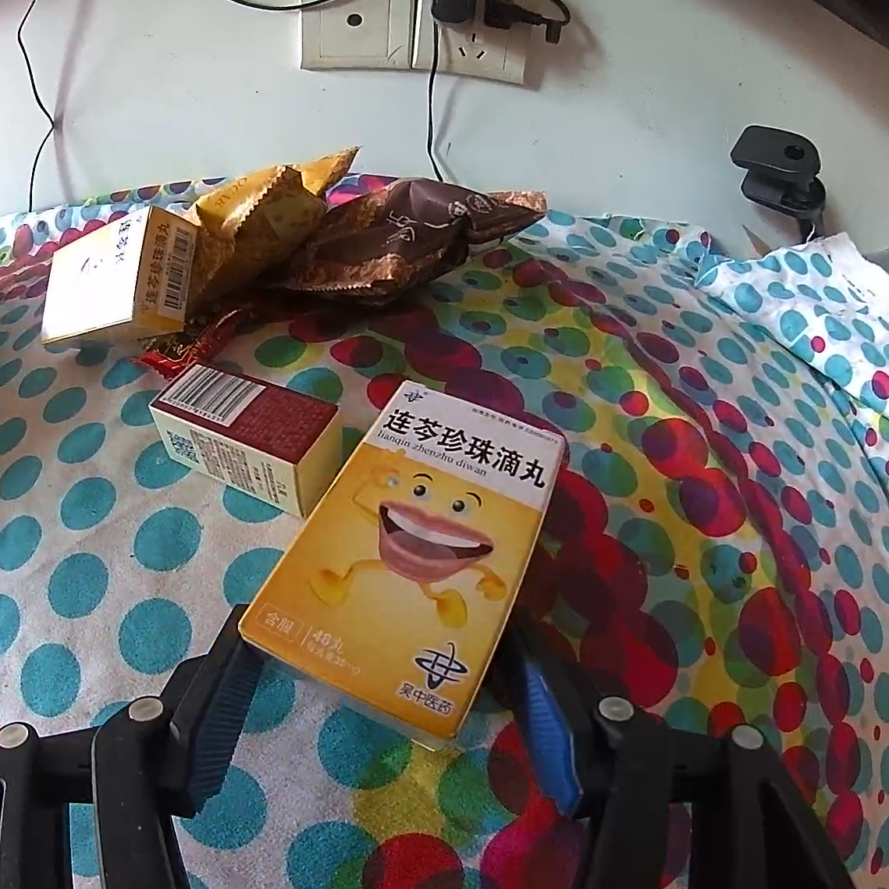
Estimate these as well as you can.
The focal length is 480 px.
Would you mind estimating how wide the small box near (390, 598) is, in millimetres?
51
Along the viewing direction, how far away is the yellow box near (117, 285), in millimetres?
161
